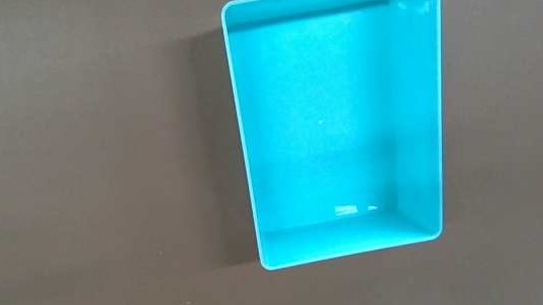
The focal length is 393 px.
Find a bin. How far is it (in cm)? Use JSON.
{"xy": [339, 114], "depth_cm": 55.2}
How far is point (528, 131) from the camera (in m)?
0.575
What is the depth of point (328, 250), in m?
0.518
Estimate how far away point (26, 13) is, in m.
0.494
